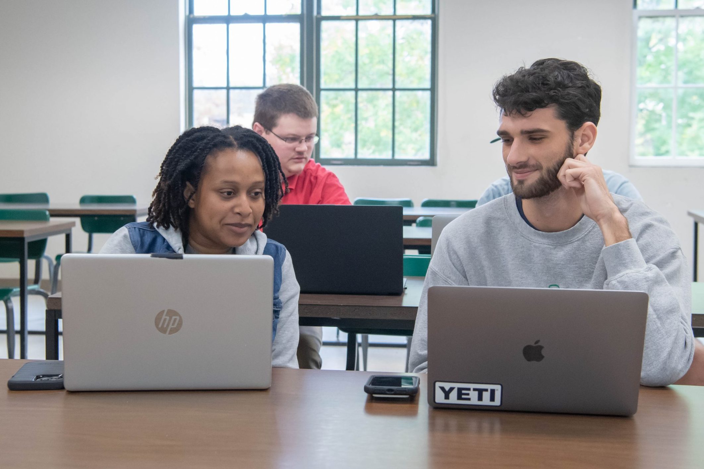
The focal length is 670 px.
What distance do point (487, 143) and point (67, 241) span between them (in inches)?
127

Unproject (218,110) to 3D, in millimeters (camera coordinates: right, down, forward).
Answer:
(-1118, -1043, 5652)

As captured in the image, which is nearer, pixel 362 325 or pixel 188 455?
pixel 188 455

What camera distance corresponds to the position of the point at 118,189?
5.59 m

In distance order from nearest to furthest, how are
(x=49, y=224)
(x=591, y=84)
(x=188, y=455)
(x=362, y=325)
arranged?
(x=188, y=455), (x=591, y=84), (x=362, y=325), (x=49, y=224)

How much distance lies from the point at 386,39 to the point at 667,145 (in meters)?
2.36

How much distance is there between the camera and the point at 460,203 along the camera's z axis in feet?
13.8

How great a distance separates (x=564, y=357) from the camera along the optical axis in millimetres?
873

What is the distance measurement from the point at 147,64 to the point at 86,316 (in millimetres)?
4957

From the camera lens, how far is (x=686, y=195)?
5207 millimetres

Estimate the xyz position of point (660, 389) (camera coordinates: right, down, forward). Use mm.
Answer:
(491, 246, 1075)

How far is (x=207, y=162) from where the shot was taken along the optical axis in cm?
142

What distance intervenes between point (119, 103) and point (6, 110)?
0.98 meters

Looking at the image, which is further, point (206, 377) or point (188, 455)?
point (206, 377)

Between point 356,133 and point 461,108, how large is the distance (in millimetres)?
867

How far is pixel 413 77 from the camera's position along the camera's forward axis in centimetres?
543

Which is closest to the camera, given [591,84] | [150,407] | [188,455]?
[188,455]

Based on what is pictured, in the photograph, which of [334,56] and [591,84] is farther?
[334,56]

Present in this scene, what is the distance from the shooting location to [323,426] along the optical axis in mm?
888

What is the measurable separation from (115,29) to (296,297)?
483 centimetres

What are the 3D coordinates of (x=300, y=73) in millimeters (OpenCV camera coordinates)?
(-419, -1318, 5516)

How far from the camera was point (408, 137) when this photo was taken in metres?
5.49

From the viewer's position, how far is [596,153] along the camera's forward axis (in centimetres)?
521
